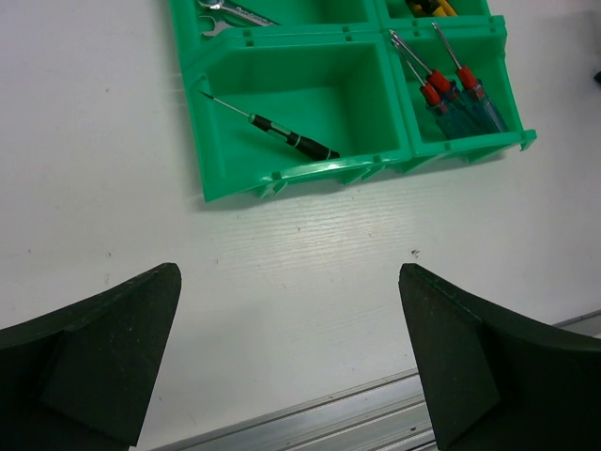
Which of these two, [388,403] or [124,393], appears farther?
[388,403]

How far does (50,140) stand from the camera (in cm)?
32.0

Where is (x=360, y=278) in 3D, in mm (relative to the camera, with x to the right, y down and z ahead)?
(58, 49, 372)

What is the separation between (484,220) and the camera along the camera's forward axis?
0.418 meters

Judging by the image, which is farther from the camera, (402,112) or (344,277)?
(344,277)

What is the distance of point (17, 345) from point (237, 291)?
10.86 inches

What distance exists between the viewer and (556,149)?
45.9cm

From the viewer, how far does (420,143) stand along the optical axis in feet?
1.052

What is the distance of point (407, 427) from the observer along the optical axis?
364 millimetres

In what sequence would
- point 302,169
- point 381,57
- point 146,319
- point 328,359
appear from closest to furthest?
point 146,319
point 302,169
point 381,57
point 328,359

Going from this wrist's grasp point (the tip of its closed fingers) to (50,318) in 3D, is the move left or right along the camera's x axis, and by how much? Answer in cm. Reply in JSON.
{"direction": "left", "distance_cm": 5.6}

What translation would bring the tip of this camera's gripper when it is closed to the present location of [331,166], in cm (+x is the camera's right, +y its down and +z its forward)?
(2.9, -6.8, 14.7)

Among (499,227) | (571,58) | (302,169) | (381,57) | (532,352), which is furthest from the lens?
(571,58)

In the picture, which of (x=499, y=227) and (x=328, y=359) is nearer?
(x=328, y=359)

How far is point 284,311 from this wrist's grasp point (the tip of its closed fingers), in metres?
0.209

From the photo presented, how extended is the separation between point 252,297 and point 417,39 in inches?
11.20

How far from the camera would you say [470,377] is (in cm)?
8.8

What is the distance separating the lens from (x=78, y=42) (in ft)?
1.105

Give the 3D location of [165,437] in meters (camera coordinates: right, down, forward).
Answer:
(-0.117, 0.177, 0.311)

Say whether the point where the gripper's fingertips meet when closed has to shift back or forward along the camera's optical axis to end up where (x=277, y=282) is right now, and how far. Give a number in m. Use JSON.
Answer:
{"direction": "forward", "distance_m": 0.202}

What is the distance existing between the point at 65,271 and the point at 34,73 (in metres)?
0.179

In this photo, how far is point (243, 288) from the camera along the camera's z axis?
343 millimetres

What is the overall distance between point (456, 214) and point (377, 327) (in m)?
0.156

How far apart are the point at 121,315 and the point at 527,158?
48.7 centimetres

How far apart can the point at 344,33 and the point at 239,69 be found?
9.7cm

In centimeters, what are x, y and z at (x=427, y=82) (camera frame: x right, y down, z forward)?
(12.2, -14.5, 35.7)

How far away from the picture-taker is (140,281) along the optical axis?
11.9cm
